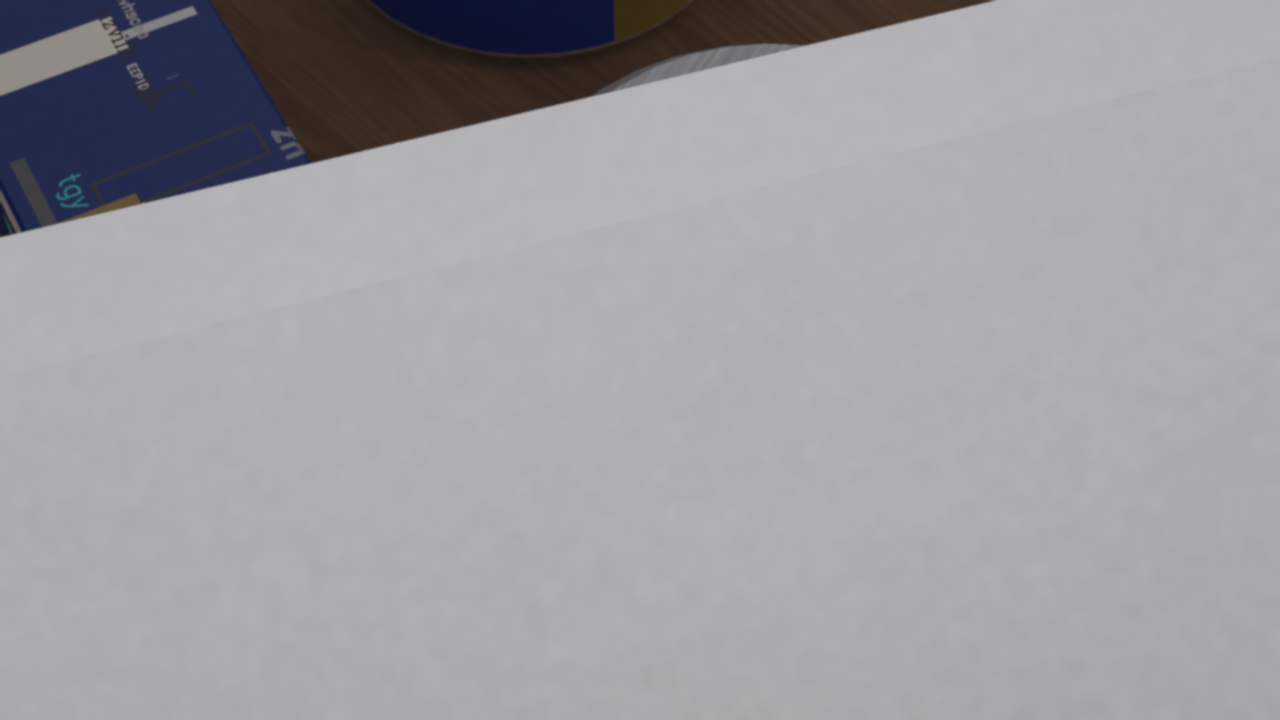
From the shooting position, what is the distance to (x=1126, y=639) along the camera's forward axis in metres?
0.206

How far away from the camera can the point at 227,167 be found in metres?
0.377

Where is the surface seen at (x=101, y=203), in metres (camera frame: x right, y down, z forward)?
(-0.090, -0.026, 0.372)

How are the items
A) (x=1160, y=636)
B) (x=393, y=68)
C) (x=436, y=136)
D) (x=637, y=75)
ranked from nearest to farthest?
(x=436, y=136), (x=1160, y=636), (x=637, y=75), (x=393, y=68)

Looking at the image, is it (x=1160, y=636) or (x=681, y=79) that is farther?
(x=1160, y=636)

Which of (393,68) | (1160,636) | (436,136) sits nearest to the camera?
(436,136)

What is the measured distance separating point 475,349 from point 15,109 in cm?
26.7

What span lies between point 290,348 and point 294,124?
0.311 meters

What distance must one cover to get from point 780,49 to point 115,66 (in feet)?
0.514

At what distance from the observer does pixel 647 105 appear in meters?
0.141

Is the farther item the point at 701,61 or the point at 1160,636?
the point at 701,61

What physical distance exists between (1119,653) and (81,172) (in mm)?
226

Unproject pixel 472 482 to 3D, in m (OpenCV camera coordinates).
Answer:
(-0.011, 0.008, 0.152)

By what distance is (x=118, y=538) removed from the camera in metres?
0.144

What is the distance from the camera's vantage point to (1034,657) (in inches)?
7.98

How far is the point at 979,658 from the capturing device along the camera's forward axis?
19.9 centimetres

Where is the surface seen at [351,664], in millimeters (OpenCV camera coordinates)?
(-22, 23, 165)

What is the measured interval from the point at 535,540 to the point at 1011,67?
4.8 cm

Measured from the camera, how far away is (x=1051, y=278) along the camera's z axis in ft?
0.508

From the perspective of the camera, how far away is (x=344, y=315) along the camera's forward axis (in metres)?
0.133

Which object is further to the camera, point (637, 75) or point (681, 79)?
point (637, 75)

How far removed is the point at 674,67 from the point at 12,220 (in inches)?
5.91

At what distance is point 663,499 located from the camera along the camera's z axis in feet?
0.529
